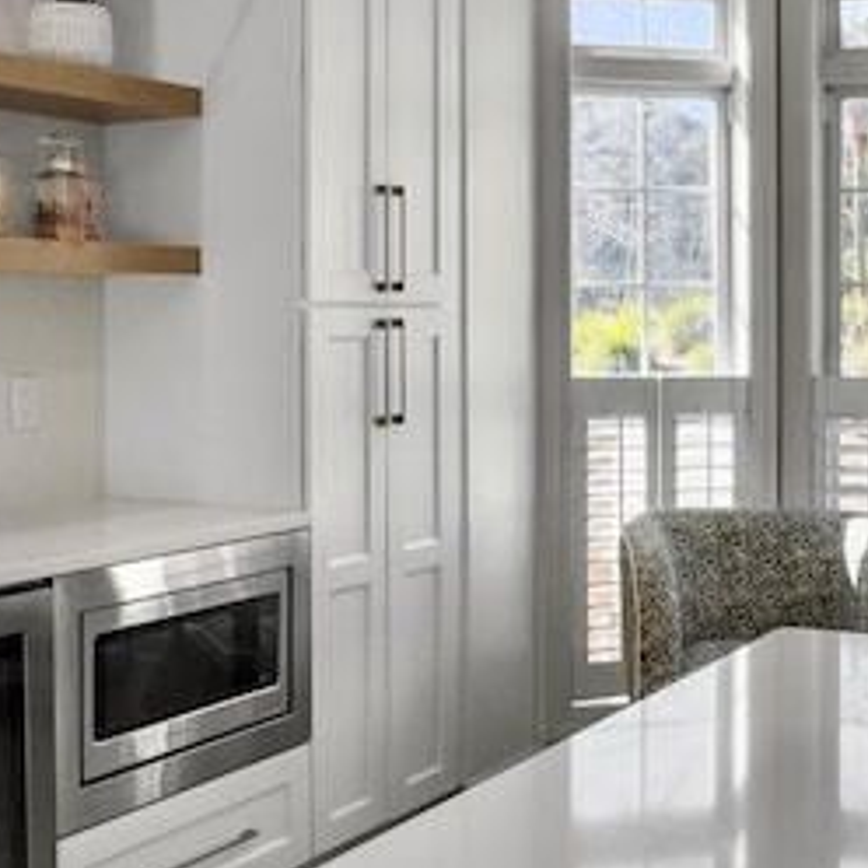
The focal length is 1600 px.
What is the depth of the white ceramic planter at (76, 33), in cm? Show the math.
Edges: (27, 33), (114, 33)
Physical size ≈ 18.1 cm
Size in pixels = 114 - 27 = 87 px
Distance = focal length · physical size / size in pixels = 1600 · 18.1 / 87 = 332.9 cm
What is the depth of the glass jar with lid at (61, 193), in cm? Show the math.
Edges: (66, 130), (66, 242)
Physical size ≈ 22.9 cm
Size in pixels = 242 - 130 = 112 px
Distance = focal length · physical size / size in pixels = 1600 · 22.9 / 112 = 327.1 cm
